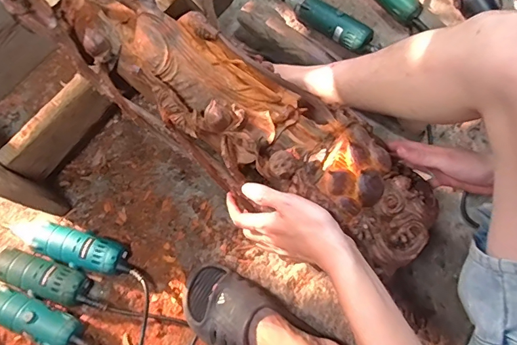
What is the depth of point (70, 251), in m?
0.64
